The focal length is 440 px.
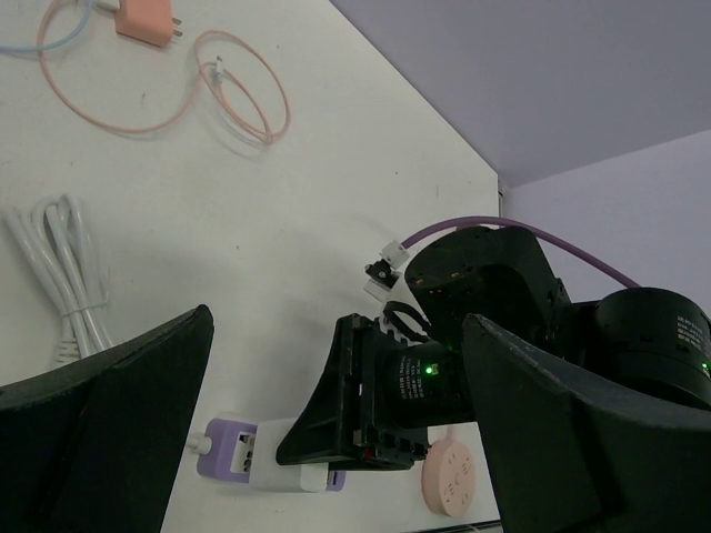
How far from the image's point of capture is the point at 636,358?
0.207m

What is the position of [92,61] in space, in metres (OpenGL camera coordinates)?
(-0.223, 0.178, -0.368)

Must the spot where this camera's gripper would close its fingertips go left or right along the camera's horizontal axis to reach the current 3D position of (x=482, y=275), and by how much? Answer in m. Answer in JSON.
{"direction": "right", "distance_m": 0.070}

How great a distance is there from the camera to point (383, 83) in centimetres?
69.2

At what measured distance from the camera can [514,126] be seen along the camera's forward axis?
83.5cm

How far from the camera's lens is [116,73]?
38.1 cm

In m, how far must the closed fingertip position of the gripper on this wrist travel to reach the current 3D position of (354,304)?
0.412

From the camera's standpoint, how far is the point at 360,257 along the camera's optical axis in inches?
23.00

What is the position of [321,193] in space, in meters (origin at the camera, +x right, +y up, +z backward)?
(-0.041, 0.095, -0.549)

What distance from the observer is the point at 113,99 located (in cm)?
37.6

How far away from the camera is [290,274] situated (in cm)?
49.0

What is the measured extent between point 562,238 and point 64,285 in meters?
0.893

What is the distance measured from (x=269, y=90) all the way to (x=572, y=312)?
1.372 ft

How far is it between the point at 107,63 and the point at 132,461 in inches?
15.54

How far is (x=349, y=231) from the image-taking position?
57.5 cm

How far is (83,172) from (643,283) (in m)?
0.869

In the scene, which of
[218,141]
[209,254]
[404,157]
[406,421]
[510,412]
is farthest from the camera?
[404,157]

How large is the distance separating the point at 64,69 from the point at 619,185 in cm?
92.7

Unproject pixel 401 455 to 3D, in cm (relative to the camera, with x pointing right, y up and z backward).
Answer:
(3.3, -12.9, -30.0)

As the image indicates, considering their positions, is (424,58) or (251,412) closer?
(251,412)

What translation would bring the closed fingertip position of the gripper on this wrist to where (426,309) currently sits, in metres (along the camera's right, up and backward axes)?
(0.045, -0.004, -0.087)

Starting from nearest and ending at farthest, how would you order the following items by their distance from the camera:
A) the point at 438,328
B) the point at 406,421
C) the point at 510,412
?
the point at 510,412 → the point at 438,328 → the point at 406,421

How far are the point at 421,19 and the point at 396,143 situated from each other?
0.181 m

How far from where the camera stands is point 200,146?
0.432m

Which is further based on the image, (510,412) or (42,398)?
(510,412)

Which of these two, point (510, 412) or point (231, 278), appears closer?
point (510, 412)

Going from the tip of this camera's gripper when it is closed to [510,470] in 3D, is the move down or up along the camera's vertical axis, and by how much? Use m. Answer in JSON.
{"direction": "down", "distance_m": 0.031}
